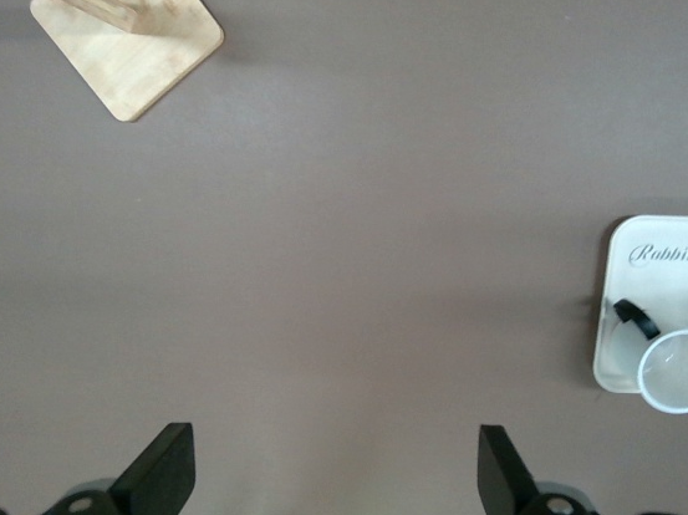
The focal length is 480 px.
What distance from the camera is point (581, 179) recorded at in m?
0.547

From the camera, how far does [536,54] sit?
526mm

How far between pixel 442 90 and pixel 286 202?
8.69 inches

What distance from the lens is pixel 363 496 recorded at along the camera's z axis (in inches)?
25.68

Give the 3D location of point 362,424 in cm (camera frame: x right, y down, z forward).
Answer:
(2.5, 22.1, 63.1)

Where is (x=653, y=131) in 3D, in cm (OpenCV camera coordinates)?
(35.0, -14.3, 52.9)

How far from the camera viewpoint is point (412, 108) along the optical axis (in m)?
0.549

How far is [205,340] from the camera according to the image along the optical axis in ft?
2.056

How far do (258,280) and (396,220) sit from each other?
18.6 cm

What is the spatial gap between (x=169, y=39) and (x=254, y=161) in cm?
16.0

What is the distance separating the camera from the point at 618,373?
1.909 feet

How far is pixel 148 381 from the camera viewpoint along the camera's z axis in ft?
2.119

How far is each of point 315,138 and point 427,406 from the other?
36.4 centimetres

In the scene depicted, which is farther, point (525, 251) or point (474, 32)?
point (525, 251)

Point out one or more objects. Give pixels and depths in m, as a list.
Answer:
- cup (684, 370): 0.562 m
- tray (662, 300): 0.562 m

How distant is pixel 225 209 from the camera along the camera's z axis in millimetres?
591

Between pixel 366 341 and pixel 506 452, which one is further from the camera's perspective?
pixel 366 341

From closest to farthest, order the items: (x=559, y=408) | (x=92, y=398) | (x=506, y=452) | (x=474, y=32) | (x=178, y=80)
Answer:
(x=506, y=452)
(x=474, y=32)
(x=178, y=80)
(x=559, y=408)
(x=92, y=398)
